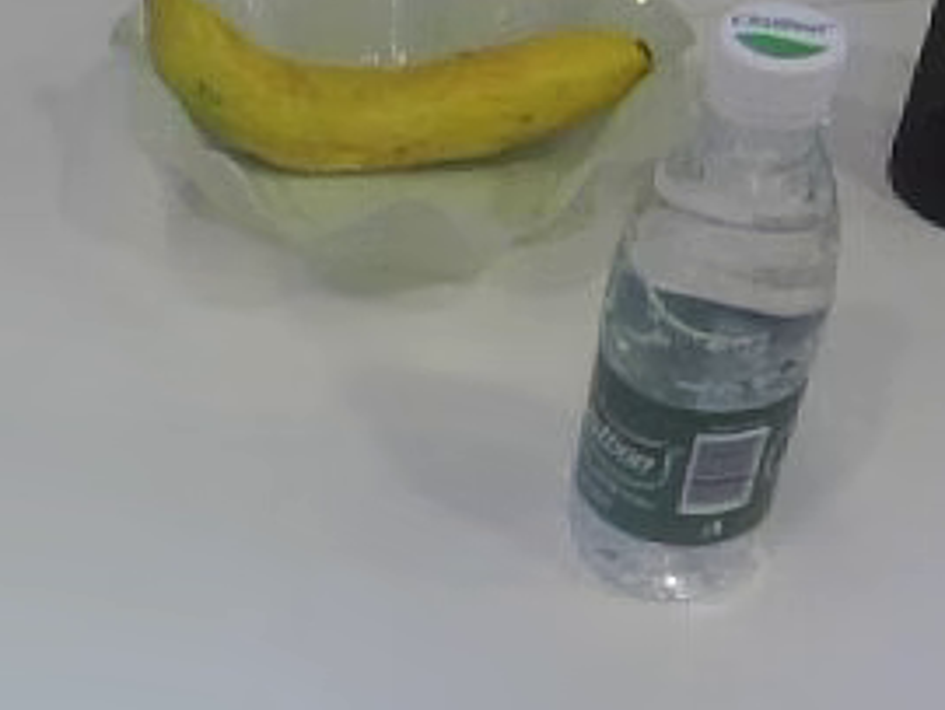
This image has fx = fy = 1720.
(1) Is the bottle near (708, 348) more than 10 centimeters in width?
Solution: no
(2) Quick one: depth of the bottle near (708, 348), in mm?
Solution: 457 millimeters, roughly.
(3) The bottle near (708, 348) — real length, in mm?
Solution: 178 millimeters.
